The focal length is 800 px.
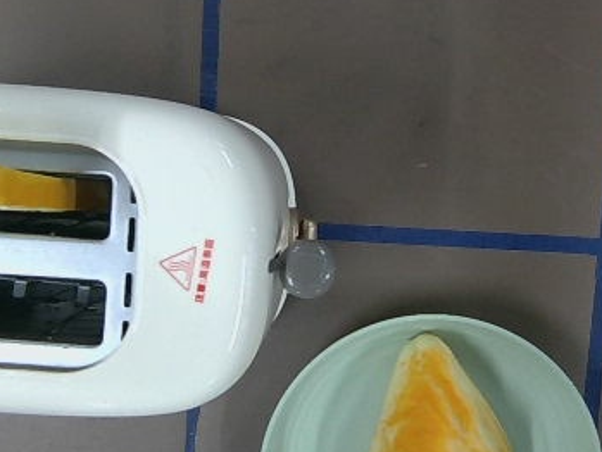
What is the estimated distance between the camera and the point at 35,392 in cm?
32.0

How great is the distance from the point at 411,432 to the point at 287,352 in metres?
0.089

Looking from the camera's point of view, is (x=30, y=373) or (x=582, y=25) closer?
(x=30, y=373)

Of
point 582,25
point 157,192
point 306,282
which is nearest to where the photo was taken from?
point 157,192

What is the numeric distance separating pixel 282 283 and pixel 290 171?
0.146m

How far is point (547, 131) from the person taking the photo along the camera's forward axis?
1.522 ft

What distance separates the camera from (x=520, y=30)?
45.6cm

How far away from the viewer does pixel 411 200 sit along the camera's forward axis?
473mm

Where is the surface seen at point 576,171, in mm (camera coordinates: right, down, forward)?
(162, -32, 467)

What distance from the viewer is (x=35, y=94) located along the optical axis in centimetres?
31.6

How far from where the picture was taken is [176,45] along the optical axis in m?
0.465

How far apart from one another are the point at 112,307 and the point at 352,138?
0.200 m

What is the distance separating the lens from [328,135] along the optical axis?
0.469m

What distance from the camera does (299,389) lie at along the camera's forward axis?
47.0 centimetres

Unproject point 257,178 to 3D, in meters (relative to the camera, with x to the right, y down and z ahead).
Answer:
(-0.017, -0.019, 0.323)

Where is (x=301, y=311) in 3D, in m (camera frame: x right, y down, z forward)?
(0.000, 0.051, 0.485)

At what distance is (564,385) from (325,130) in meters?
0.201

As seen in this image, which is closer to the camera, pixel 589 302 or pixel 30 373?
pixel 30 373

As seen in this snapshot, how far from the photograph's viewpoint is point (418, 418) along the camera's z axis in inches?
17.59

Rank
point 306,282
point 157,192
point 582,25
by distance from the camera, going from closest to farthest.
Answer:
point 157,192 → point 306,282 → point 582,25

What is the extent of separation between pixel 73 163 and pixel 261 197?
75 millimetres

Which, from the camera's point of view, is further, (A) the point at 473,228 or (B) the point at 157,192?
(A) the point at 473,228

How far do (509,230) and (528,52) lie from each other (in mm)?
104
